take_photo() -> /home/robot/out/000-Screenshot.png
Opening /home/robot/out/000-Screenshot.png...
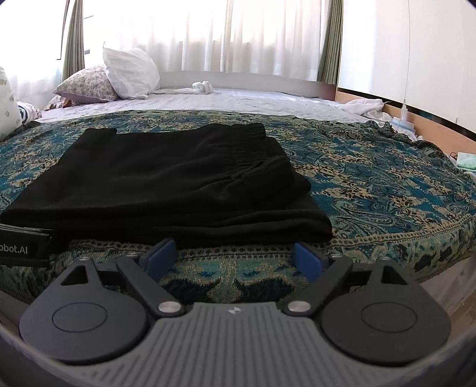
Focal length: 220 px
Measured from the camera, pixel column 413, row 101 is seventy-nine centimetres away.
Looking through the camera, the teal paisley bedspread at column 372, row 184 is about twenty-eight centimetres away.
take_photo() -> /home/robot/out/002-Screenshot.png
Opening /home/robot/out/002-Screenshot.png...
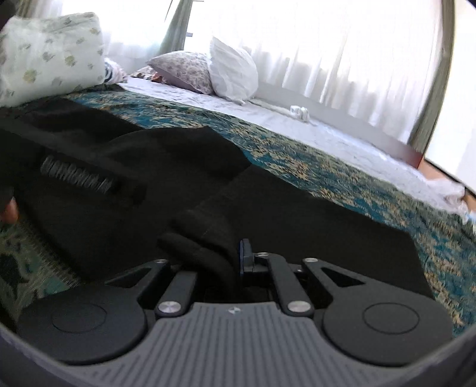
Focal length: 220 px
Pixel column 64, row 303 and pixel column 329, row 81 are one hundred seventy-nine centimetres apart.
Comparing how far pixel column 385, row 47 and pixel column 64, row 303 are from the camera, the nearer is pixel column 64, row 303.
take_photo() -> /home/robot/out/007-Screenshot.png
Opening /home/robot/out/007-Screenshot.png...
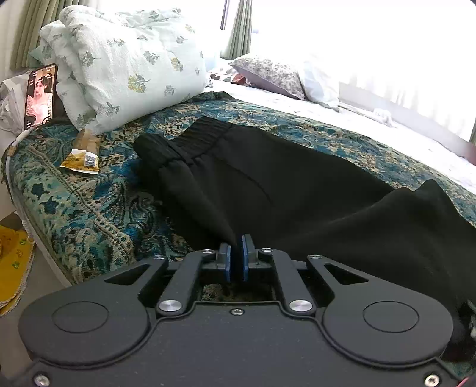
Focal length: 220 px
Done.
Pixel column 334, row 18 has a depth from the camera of one hundred nineteen centimetres.
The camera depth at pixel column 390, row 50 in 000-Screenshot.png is eighty-seven centimetres.
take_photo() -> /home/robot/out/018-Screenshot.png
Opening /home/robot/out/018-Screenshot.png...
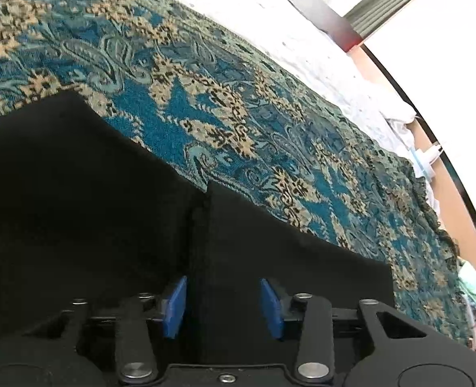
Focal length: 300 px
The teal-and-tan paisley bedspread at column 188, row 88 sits twenty-seven centimetres from the camera.
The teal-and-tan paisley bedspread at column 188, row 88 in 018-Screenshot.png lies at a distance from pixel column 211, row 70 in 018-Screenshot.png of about seven centimetres.
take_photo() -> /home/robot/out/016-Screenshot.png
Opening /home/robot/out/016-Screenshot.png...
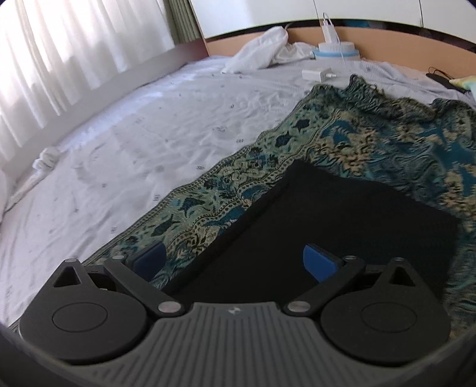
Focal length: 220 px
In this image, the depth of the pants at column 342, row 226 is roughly nineteen centimetres.
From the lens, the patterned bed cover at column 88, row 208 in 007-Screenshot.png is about eighteen centimetres away.
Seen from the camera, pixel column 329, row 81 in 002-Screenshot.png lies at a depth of one hundred forty-two centimetres.
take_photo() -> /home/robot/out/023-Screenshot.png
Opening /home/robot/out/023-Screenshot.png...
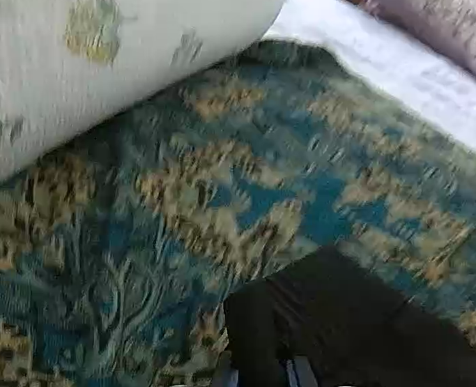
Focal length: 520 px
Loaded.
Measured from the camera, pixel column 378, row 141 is forty-six centimetres away.
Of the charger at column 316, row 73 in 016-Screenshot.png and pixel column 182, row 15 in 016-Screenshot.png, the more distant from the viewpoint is pixel column 182, row 15 in 016-Screenshot.png.
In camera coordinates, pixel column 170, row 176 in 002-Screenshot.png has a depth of twenty-four centimetres.
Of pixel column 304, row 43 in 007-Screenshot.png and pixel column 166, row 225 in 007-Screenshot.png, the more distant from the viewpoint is pixel column 304, row 43 in 007-Screenshot.png.
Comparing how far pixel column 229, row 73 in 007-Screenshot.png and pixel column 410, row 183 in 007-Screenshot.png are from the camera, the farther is pixel column 229, row 73 in 007-Screenshot.png.
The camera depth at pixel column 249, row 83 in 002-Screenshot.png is one hundred sixteen centimetres.
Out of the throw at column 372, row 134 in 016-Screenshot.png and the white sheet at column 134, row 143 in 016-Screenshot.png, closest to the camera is the throw.
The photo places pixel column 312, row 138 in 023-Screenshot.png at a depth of forty-three centimetres.
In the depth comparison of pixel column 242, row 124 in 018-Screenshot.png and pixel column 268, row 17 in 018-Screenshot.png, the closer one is pixel column 242, row 124 in 018-Screenshot.png.
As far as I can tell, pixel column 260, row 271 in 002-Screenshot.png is nine centimetres from the camera.
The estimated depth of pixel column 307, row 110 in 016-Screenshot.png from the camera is thirty-four centimetres.
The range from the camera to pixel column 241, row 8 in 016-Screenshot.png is seventy-six centimetres.
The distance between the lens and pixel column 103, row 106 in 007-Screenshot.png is twenty-nine centimetres.
